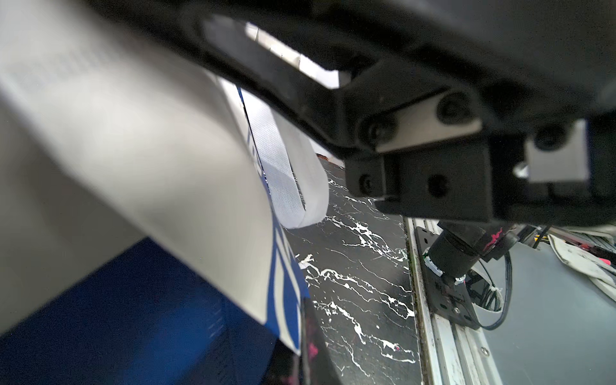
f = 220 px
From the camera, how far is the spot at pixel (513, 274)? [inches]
Roughly 18.0 inches from the viewpoint.

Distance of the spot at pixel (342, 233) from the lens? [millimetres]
414 millimetres, roughly.

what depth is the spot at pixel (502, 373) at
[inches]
11.1 inches.

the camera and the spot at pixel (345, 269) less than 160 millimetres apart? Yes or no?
no

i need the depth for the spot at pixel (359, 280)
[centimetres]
The camera is 33.7 centimetres from the spot at pixel (359, 280).

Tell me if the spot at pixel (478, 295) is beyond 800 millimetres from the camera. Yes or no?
no

